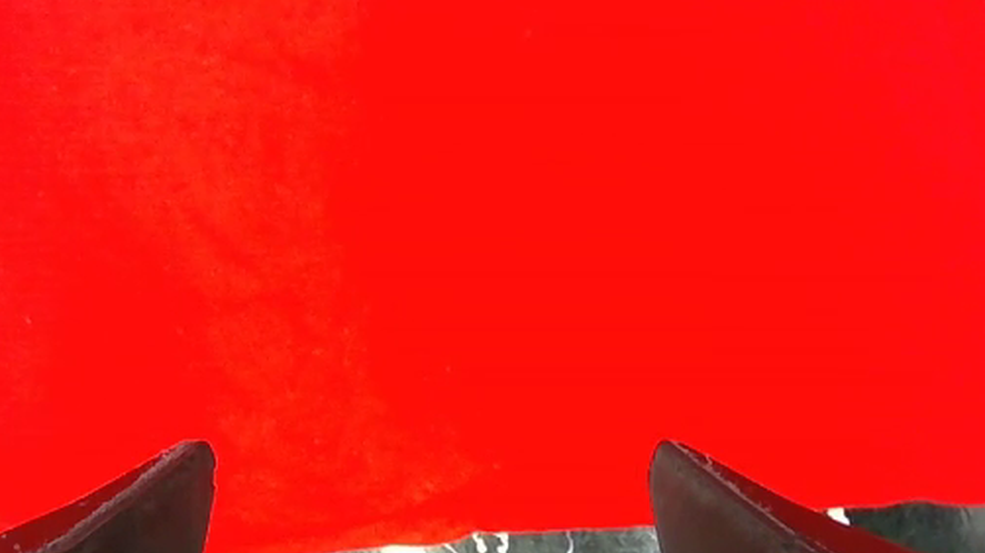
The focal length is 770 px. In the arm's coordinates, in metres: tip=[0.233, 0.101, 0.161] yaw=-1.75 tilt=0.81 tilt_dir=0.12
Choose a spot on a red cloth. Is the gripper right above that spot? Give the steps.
Red cloth: pixel (432, 199)
Going straight down, the gripper lands at: (548, 373)
Offset right in the image ≈ -0.044 m
Offset up in the image ≈ 0.066 m
Image right, in the arm's axes = (cos(yaw), sin(yaw)) = (cos(-1.75), sin(-1.75)) = (-0.178, -0.984)
Image up, in the arm's axes = (-sin(yaw), cos(yaw)) = (0.984, -0.178)
Move = offset right × image right + offset up × image up = -0.044 × (-0.178, -0.984) + 0.066 × (0.984, -0.178) = (0.073, 0.032) m
New position = tip + move = (0.233, 0.101) + (0.073, 0.032) = (0.306, 0.133) m
Length of the move = √(0.073² + 0.032²) = 0.080 m
Lined up (within 0.02 m)? 0.080 ≥ 0.02, so no
